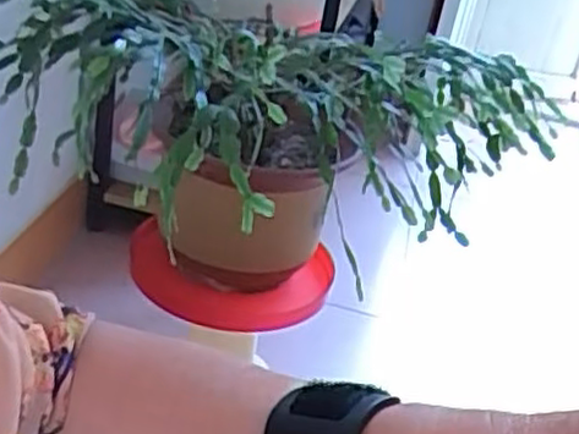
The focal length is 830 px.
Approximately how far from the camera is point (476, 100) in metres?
1.130

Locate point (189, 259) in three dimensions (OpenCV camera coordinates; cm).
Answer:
(-13.2, 5.6, 109.5)

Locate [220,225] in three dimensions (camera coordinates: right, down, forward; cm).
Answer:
(-8.8, 1.1, 106.6)

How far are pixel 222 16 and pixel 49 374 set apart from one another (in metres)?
0.907

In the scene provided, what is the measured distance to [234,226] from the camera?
41.72 inches

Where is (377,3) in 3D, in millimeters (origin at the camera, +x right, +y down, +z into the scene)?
(258, -626, 2416)

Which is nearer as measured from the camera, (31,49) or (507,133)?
(31,49)

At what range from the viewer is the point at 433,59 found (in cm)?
112.9

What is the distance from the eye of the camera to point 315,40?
1.131m

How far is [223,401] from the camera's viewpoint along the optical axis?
29.3cm

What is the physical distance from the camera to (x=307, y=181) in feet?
3.341

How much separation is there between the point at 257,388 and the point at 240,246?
79.4cm

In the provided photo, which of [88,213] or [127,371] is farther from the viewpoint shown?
[88,213]

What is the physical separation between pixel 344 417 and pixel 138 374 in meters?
0.091

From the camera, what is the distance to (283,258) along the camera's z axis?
3.653 feet

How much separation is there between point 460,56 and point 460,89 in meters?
0.064

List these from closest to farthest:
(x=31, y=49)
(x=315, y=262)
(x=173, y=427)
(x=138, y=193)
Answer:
(x=173, y=427)
(x=31, y=49)
(x=315, y=262)
(x=138, y=193)

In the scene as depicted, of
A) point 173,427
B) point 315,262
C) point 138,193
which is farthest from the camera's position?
point 138,193

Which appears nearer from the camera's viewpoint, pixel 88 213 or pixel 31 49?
pixel 31 49

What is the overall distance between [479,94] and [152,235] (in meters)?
0.491

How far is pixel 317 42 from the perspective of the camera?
111.9 cm

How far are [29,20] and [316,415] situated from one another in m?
0.860

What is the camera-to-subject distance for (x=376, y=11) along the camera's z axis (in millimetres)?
2473
